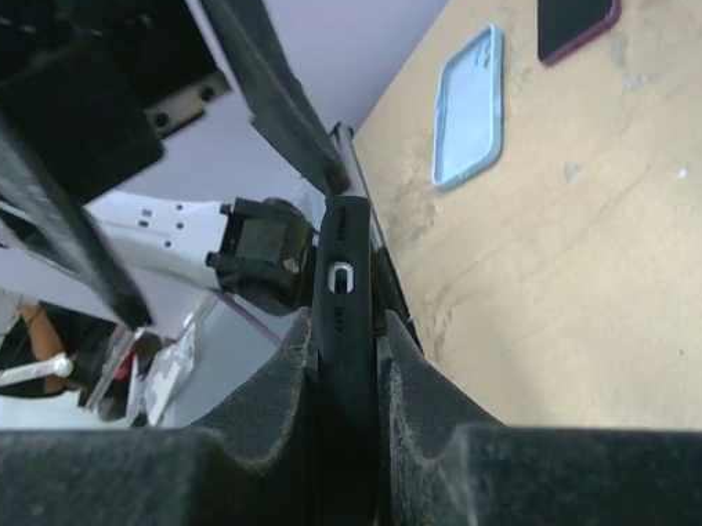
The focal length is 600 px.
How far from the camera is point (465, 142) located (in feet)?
1.726

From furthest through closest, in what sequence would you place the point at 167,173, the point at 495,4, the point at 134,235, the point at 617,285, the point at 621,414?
the point at 167,173 > the point at 495,4 > the point at 134,235 > the point at 617,285 > the point at 621,414

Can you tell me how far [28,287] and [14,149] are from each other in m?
1.010

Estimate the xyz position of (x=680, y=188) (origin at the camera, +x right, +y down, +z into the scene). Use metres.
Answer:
(0.186, -0.042, 0.334)

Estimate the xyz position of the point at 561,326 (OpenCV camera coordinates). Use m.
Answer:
(0.132, 0.040, 0.373)

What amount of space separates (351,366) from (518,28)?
0.499 m

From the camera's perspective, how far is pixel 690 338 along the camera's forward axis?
30.1cm

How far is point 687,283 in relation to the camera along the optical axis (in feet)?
1.024

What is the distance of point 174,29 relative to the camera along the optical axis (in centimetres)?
21.1

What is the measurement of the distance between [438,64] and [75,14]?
49.2 centimetres

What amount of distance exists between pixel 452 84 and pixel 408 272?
191 millimetres

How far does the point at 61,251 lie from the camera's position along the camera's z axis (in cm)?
15.9

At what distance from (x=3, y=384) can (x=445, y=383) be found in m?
1.522

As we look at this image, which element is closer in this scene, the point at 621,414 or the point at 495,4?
the point at 621,414

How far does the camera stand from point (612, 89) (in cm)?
40.4

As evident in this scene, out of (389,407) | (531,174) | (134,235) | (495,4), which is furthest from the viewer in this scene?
(495,4)

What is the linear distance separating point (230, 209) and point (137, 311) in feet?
1.156

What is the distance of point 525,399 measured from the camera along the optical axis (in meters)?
0.378

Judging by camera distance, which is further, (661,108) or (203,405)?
(203,405)

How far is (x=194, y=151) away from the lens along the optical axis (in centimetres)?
78.2

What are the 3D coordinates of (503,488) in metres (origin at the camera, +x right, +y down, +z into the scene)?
(0.008, 0.012, 0.033)

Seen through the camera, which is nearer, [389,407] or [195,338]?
[389,407]

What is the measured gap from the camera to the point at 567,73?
451 mm
